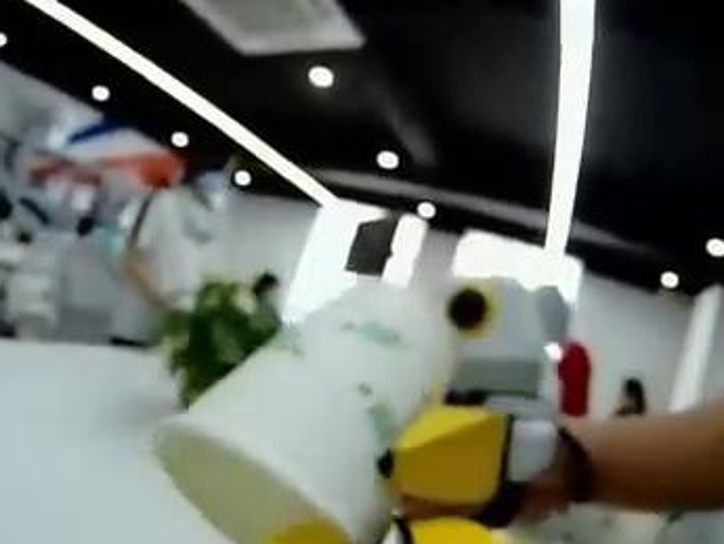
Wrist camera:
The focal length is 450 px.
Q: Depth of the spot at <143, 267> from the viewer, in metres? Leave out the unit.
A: 1.47
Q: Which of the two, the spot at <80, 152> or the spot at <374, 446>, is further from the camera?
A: spot at <80, 152>
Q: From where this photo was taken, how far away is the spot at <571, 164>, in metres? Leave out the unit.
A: 2.89
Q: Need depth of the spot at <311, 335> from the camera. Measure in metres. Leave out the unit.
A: 0.13
